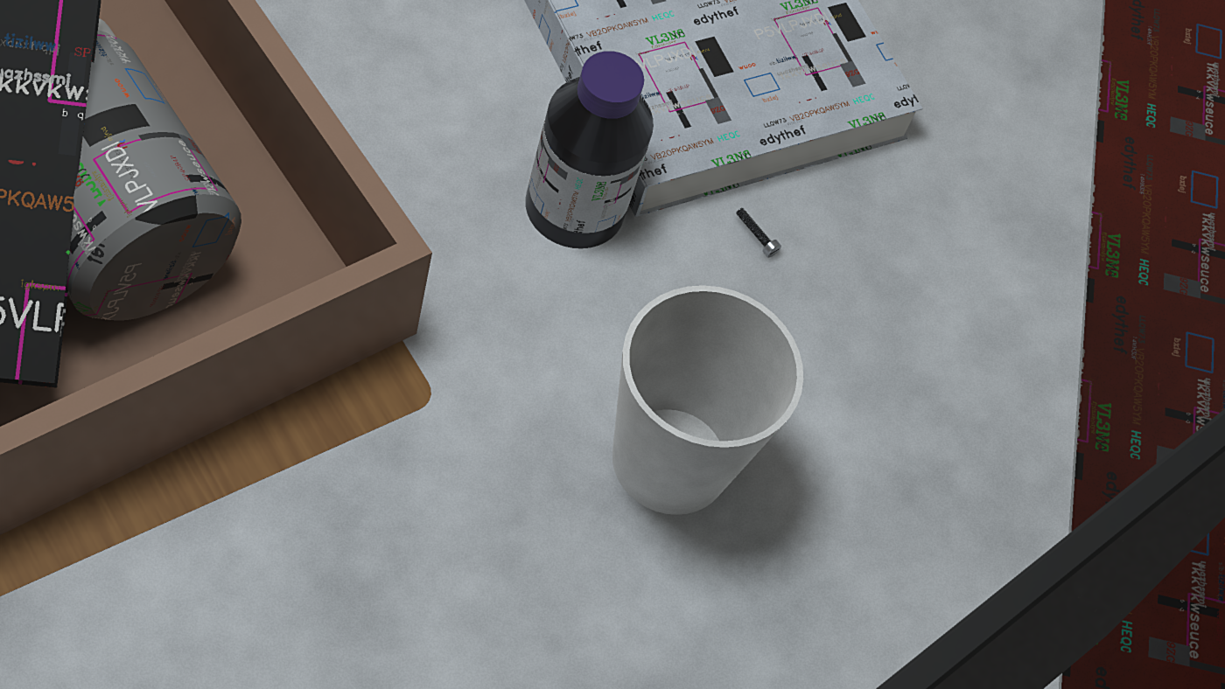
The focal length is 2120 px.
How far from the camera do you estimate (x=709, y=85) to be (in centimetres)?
110.9

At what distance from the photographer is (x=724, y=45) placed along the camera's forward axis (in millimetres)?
1124

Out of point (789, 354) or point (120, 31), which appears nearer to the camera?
point (789, 354)

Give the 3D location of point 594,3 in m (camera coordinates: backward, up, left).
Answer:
(-1.123, 0.181, 0.010)

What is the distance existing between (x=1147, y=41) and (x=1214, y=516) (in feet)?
5.351

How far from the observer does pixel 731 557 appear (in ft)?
3.301

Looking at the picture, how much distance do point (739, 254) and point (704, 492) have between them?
0.160 meters

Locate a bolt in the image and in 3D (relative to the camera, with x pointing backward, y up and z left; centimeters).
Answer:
(759, 233), at (-109.5, 5.7, -7.6)

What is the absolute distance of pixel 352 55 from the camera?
1.113 m

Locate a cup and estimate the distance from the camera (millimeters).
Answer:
(701, 391), 1021 millimeters

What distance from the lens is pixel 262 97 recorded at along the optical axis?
3.419 feet

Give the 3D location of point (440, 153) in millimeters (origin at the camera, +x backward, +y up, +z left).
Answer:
(-1092, 99, 89)

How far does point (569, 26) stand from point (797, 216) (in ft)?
0.512

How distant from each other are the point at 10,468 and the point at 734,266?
38.2cm

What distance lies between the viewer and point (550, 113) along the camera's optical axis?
101.9cm

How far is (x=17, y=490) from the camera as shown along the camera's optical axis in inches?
36.31

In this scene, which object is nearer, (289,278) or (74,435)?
(74,435)

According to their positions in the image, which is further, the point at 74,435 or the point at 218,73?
the point at 218,73

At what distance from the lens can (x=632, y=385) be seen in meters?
0.932
